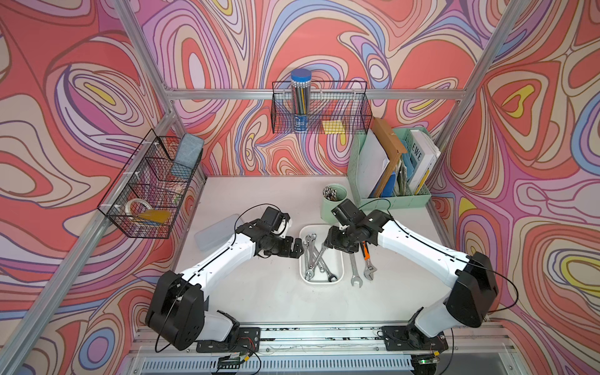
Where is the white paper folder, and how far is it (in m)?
(374, 157), 0.939 m
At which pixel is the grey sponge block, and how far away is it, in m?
(189, 154), 0.826 m
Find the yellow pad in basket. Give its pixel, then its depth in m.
(159, 216), 0.685 m
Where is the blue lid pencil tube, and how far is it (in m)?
(301, 107), 0.793 m
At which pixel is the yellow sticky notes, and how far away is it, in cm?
(337, 126), 92.9 cm
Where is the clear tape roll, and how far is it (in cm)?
(134, 207), 71.9 cm
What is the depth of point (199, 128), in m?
1.03
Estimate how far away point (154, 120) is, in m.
0.87
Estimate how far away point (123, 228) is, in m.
0.66
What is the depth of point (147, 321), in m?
0.44
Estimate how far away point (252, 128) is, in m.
1.05
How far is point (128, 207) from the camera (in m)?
0.67
